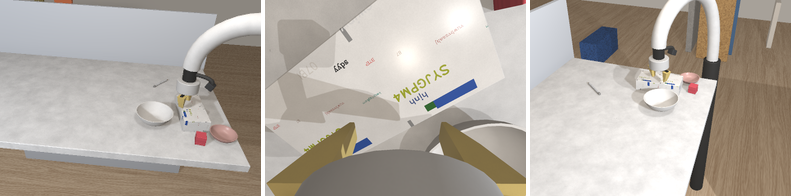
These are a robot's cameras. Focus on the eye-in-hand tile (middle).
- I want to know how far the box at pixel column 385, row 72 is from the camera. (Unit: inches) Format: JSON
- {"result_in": 4.2}
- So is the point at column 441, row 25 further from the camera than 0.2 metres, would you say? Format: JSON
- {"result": false}
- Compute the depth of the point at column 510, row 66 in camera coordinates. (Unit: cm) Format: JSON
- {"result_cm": 15.6}
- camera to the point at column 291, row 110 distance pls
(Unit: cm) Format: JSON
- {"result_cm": 11.9}
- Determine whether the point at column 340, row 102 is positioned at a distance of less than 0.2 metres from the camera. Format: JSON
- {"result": true}
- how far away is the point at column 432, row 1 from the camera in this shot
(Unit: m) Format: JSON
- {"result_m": 0.088}
